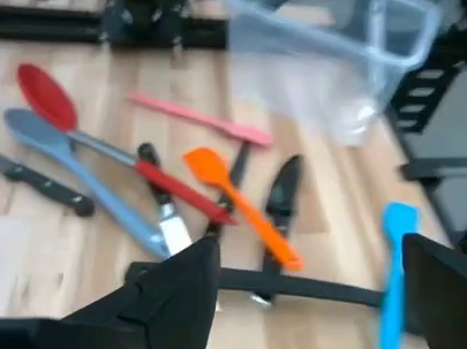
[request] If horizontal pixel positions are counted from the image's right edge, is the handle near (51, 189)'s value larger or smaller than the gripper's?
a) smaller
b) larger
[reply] b
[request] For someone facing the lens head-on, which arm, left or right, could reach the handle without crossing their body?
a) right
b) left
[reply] a
